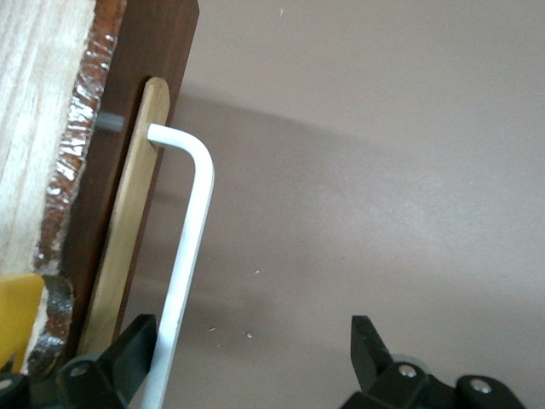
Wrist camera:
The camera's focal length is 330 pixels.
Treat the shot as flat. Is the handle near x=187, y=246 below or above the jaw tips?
In the shot, the handle near x=187, y=246 is above the jaw tips.
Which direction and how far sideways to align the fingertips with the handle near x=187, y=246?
Estimate: 2.6 centimeters left.
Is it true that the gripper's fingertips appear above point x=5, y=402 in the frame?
Yes.
